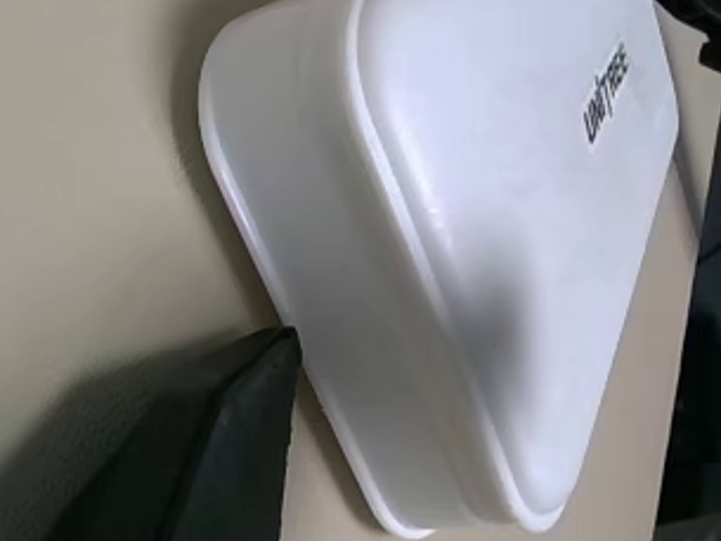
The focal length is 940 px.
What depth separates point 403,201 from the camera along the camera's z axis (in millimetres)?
131

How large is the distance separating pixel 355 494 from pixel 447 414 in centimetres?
3.2

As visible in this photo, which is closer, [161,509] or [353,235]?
[161,509]

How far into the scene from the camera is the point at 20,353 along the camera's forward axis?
0.114m

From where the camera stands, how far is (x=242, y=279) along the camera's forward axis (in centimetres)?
15.1

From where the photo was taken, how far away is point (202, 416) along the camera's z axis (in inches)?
3.96

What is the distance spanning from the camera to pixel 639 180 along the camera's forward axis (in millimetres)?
229

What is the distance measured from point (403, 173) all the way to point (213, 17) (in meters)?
0.045

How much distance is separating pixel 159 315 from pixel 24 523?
34mm

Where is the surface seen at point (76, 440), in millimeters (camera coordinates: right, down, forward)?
(-34, 21, 119)

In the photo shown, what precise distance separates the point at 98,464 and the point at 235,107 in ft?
0.167

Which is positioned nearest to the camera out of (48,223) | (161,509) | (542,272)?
(161,509)

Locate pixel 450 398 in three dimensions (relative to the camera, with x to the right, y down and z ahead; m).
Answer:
(0.014, 0.019, 0.142)

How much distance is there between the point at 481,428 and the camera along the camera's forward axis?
0.142 meters

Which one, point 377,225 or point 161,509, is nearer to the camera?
point 161,509

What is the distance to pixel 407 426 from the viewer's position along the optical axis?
0.485 ft

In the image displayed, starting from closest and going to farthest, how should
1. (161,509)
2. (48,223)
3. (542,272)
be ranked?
(161,509)
(48,223)
(542,272)

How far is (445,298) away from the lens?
0.447ft

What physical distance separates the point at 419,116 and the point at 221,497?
6.1 centimetres

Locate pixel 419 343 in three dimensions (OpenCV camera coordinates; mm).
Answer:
(9, 11, 139)

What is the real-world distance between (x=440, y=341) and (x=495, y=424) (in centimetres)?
1.7

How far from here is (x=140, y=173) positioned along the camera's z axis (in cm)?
13.4
